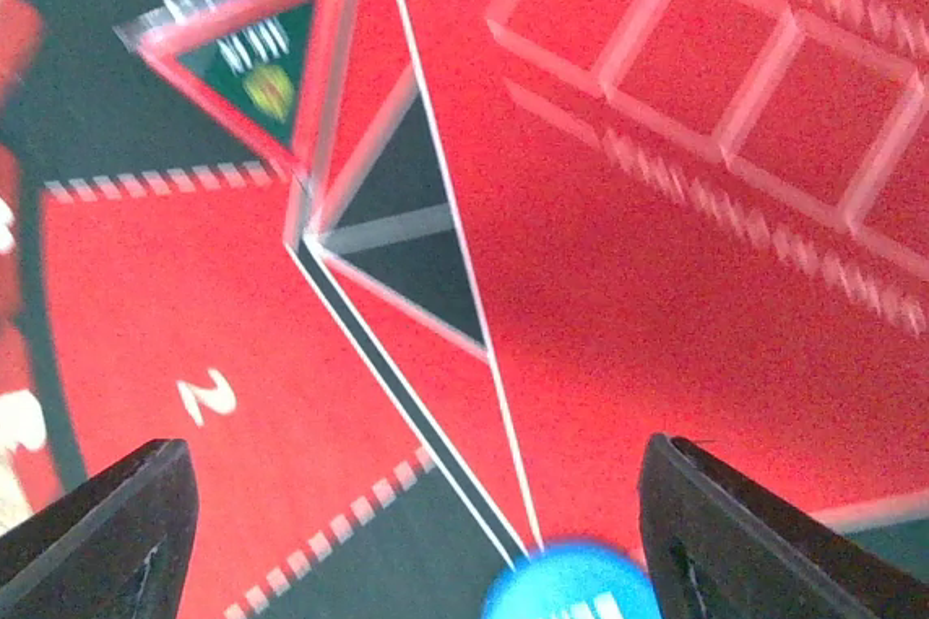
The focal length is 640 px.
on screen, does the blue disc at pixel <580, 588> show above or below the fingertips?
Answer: below
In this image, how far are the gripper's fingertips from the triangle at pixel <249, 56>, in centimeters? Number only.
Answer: 13.6
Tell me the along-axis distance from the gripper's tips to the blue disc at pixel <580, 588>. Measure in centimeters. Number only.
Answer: 4.0
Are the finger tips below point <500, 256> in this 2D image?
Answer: yes
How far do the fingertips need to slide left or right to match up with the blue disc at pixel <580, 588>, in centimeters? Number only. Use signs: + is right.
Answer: 4.4
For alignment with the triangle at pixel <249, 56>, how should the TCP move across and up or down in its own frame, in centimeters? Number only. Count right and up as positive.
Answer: (-4.9, 4.4)
